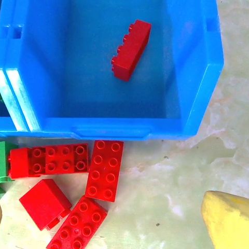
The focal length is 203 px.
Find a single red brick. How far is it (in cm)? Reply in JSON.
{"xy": [131, 49], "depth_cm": 22.7}
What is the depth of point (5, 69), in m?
0.148
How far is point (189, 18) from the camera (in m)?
0.168
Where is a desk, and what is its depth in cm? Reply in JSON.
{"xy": [178, 171], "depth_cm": 22.4}
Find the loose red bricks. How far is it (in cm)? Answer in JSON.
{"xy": [105, 170], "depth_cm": 21.2}
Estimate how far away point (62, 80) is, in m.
0.255
